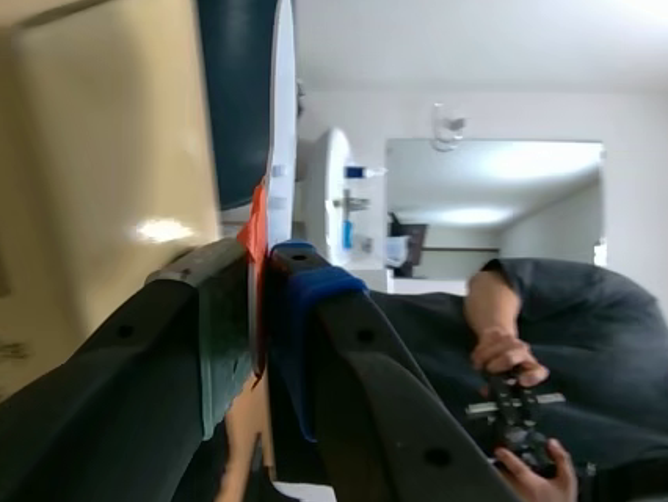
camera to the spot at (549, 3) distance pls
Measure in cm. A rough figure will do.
190 centimeters

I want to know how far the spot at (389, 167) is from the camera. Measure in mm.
2764 millimeters

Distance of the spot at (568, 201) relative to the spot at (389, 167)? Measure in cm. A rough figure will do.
82 centimeters

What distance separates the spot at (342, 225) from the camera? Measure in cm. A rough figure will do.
253 centimeters

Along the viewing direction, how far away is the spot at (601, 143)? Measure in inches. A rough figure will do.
100 inches

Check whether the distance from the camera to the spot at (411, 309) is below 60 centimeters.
Nope

